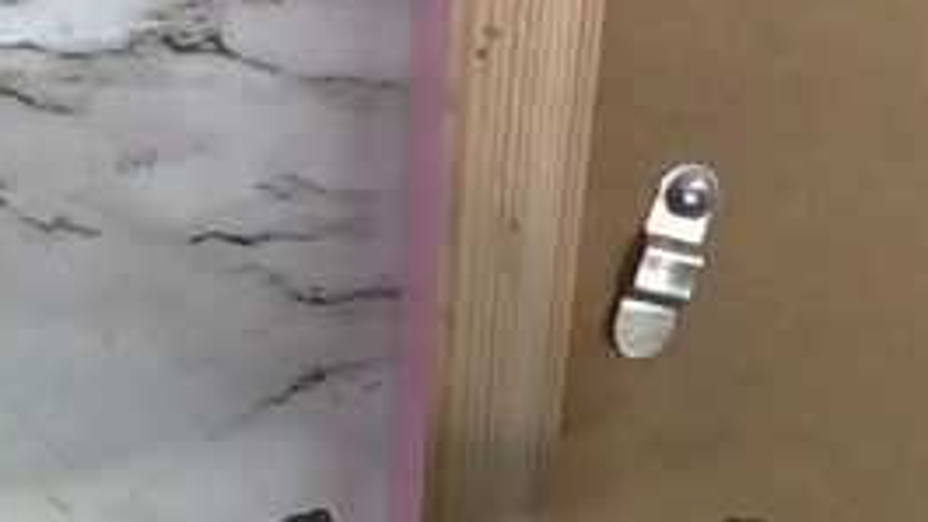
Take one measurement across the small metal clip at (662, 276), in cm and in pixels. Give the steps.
True size ≈ 2.4 cm
Edges: (634, 358), (700, 166)
Apparent size = sqrt((700 - 634)^2 + (358 - 166)^2) = 203 px
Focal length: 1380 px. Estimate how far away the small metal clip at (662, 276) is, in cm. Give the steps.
Distance = focal length * true size / apparent size = 1380 * 2.4 / 203 = 16.3 cm
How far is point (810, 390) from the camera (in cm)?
17.7
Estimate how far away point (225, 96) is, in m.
0.148
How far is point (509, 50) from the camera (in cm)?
13.4
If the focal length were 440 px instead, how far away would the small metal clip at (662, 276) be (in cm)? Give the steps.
Distance = focal length * true size / apparent size = 440 * 2.4 / 203 = 5.2 cm
